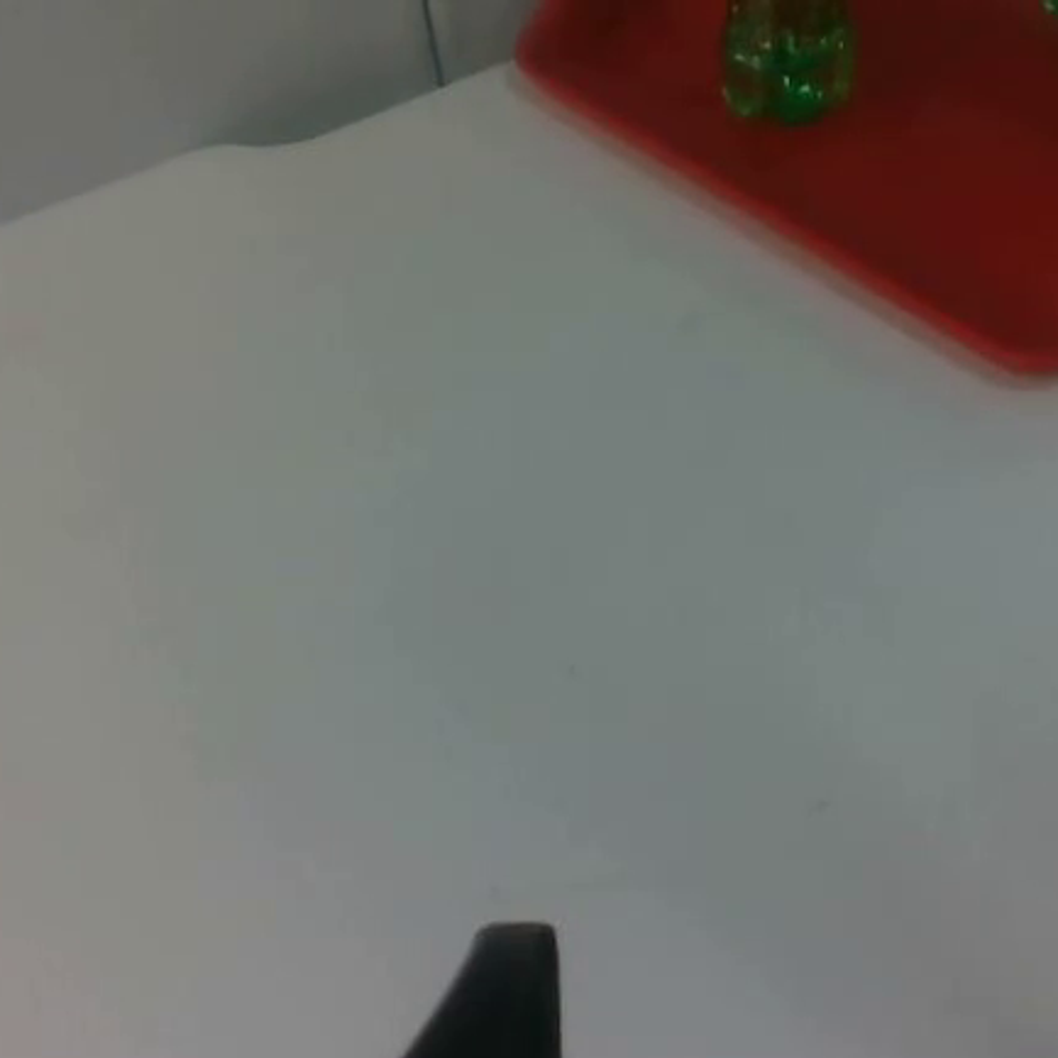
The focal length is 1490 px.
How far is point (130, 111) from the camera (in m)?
0.707
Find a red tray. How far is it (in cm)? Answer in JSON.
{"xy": [1047, 184], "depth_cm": 64.4}
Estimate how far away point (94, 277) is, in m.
0.674
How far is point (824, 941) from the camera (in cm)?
42.9
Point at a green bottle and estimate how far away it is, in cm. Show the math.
Location: (788, 47)
Edge pixels: (724, 62), (853, 62)
Size in the image = 853 - 724 = 129 px
True size ≈ 5.9 cm
Depth = focal length × true size / size in the image = 1490 × 5.9 / 129 = 68.1 cm
